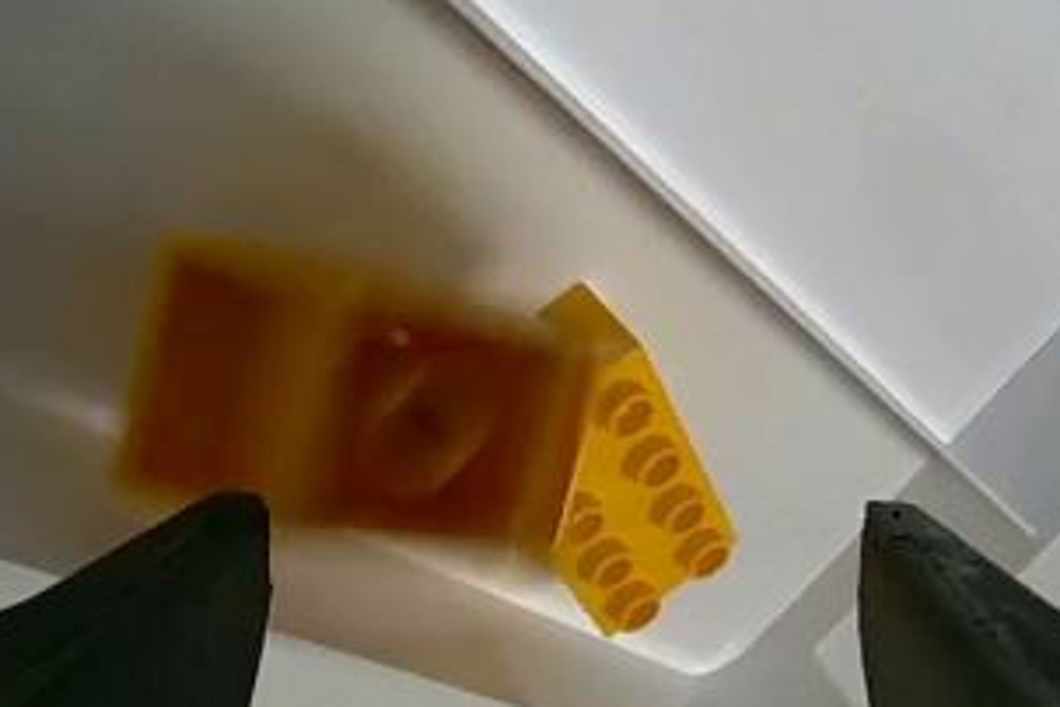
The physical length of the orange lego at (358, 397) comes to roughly 6.1 cm.
